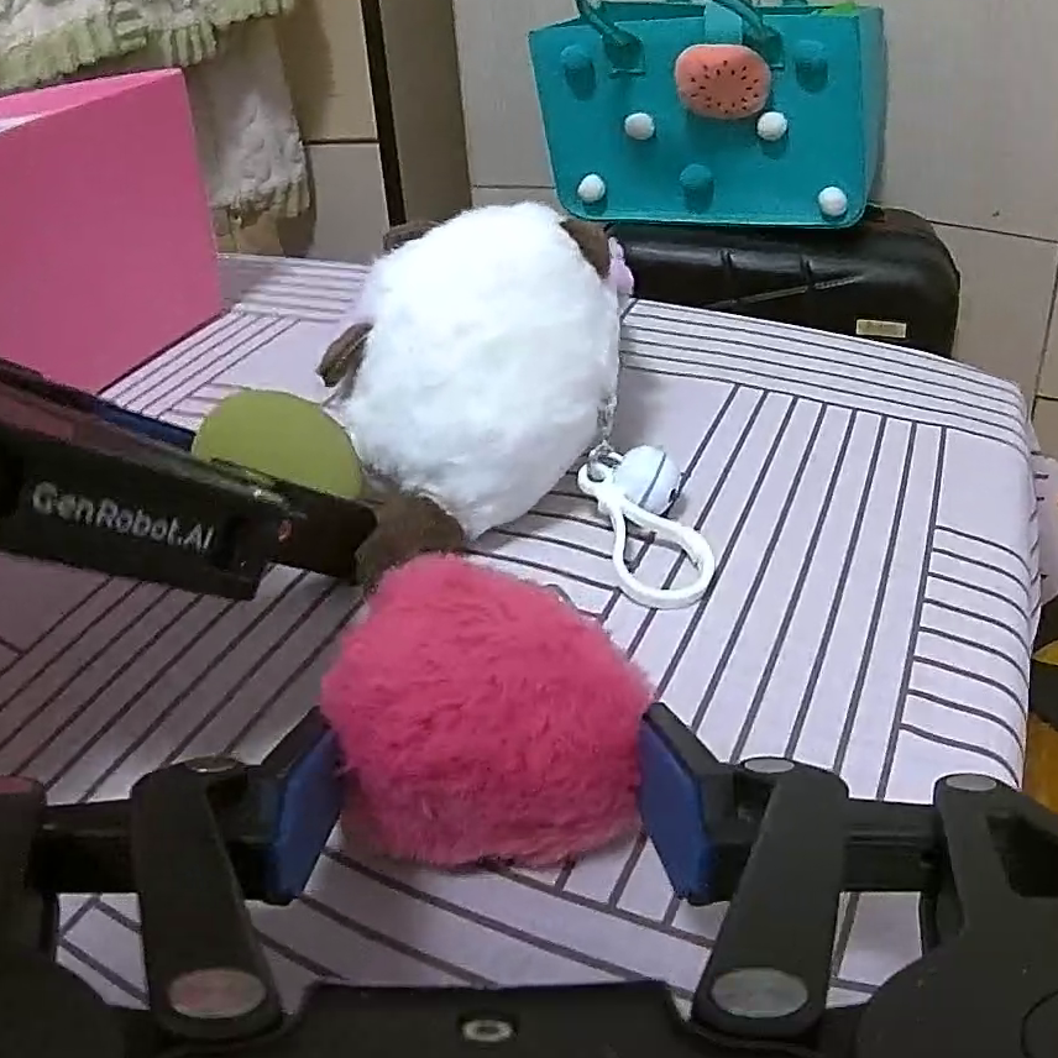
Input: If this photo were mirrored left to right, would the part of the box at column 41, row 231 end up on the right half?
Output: yes
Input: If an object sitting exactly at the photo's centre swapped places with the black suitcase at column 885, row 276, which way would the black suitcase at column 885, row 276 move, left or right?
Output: left
